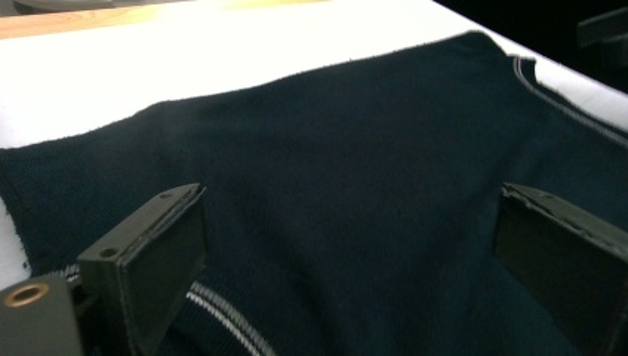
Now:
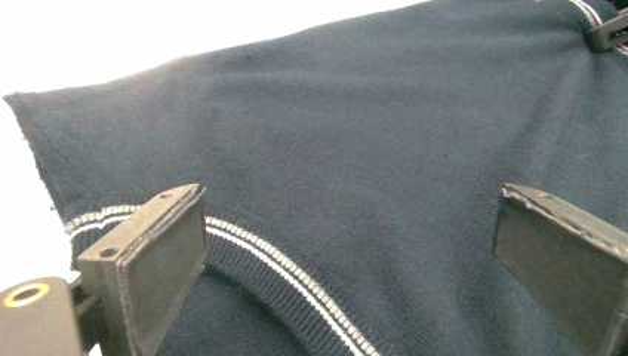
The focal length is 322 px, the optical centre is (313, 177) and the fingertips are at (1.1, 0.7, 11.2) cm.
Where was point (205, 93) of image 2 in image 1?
[177, 141]
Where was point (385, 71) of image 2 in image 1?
[364, 120]
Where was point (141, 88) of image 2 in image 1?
[117, 137]
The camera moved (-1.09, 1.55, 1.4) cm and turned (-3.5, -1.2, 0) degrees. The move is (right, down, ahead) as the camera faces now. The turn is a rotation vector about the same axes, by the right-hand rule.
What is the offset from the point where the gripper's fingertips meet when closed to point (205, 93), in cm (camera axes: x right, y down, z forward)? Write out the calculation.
Same point in image 1: (177, 141)
Lens distortion: small
Corrected for the turn = (177, 141) rotated by (3.5, 1.2, 0) degrees = (184, 121)
Disparity in y = 121 - 93 = 28 px
Pixels from centre = 121 - 177 = -56 px
Depth = (focal length * move down - pixels from centre * move ahead) / disparity = (322 * 1.55 - (-56) * 1.4) / 28 = (499.1 - (-78.4)) / 28 = 577.5 / 28 = 20.6 cm
Right of the camera = (x - centre x) * depth / focal length = (205 - 313) * 20.6 / 322 = -6.9 cm
Down from the camera = (y - centre y) * depth / focal length = (93 - 177) * 20.6 / 322 = -5.4 cm
Offset = (right, down, depth) - fingertips = (-6.9, -5.4, 20.6) - (1.1, 0.7, 11.2) = (-8.0, -6.1, 9.4) cm
Between the fingers? no
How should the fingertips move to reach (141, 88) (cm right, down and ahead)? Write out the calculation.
Same point in image 1: (117, 137)
Lens distortion: small
Corrected for the turn = (117, 137) rotated by (3.5, 1.2, 0) degrees = (124, 117)
Disparity in y = 117 - 88 = 29 px
Pixels from centre = 117 - 177 = -60 px
Depth = (focal length * move down - pixels from centre * move ahead) / disparity = (322 * 1.55 - (-60) * 1.4) / 29 = (499.1 - (-84)) / 29 = 583.1 / 29 = 20.1 cm
Right of the camera = (x - centre x) * depth / focal length = (141 - 313) * 20.1 / 322 = -10.7 cm
Down from the camera = (y - centre y) * depth / focal length = (88 - 177) * 20.1 / 322 = -5.6 cm
Offset = (right, down, depth) - fingertips = (-10.7, -5.6, 20.1) - (1.1, 0.7, 11.2) = (-11.8, -6.3, 8.9) cm
Between the fingers? no
